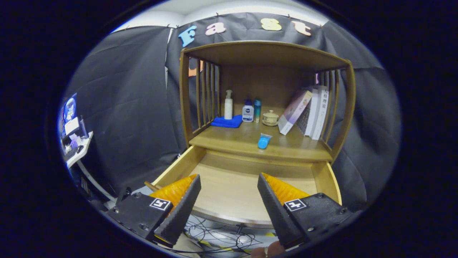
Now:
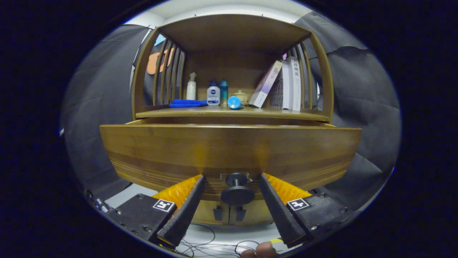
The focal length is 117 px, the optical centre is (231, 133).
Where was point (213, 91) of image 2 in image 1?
[248, 110]
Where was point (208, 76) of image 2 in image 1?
[243, 92]
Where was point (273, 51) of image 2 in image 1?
[307, 69]
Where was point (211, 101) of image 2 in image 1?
[246, 118]
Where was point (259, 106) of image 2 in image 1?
[284, 134]
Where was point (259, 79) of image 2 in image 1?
[290, 100]
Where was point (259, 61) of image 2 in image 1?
[292, 80]
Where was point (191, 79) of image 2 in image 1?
[228, 96]
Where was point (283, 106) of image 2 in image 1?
[305, 134]
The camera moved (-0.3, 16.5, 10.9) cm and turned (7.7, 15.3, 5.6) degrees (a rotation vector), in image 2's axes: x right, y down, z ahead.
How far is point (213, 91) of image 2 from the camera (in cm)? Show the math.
In image 1: (248, 110)
Lens distortion: too large to triangulate
Depth by eye ≈ 50.9 cm
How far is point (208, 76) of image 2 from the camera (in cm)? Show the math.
In image 1: (243, 92)
Lens distortion: too large to triangulate
Depth by eye ≈ 52.2 cm
